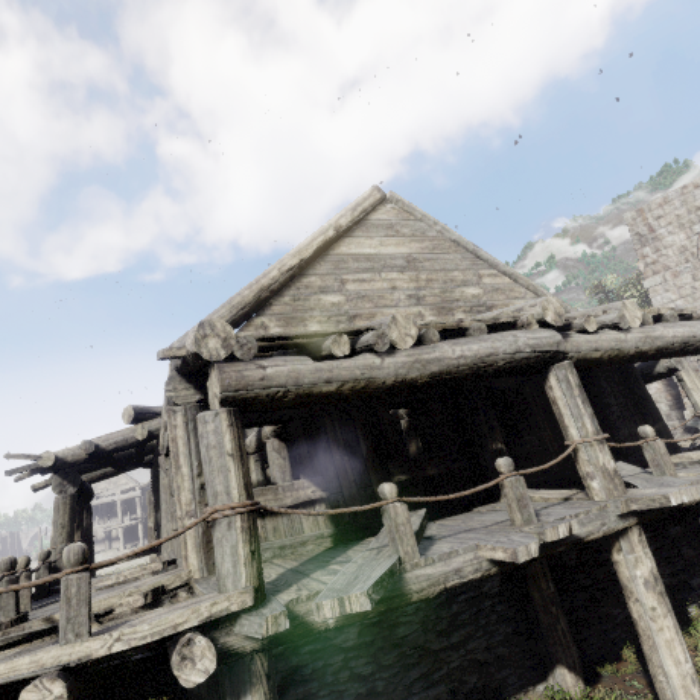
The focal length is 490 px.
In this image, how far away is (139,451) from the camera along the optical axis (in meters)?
11.8

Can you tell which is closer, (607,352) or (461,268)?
(607,352)

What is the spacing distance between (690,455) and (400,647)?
21.5 ft

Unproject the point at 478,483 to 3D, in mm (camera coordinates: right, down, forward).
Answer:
(2061, 2182, 7891)

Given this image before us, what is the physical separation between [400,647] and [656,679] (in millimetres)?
2911

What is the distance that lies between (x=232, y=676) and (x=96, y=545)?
50150 millimetres

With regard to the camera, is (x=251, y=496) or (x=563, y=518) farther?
(x=563, y=518)

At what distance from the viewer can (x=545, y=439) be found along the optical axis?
357 inches

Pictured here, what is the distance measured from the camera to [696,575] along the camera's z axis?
29.9 ft

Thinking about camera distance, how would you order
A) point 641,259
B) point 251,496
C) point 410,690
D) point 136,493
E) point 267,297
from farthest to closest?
point 136,493 → point 641,259 → point 267,297 → point 410,690 → point 251,496

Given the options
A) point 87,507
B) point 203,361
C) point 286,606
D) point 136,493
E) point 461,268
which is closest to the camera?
point 286,606

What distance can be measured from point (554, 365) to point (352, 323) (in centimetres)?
341

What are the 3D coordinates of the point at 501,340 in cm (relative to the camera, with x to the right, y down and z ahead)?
(188, -10, 628)

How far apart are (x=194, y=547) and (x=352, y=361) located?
9.76 feet

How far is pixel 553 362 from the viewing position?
650cm

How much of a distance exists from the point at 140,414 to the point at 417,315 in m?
6.54

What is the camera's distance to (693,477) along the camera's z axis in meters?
7.00

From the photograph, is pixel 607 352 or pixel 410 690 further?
pixel 607 352

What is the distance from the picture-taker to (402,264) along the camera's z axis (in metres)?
9.41

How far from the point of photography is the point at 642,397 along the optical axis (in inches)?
405

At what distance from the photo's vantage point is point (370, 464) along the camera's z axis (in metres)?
7.31

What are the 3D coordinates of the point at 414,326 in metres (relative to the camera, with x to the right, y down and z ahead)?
(0.75, -0.26, 5.91)

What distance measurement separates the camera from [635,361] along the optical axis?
7617mm
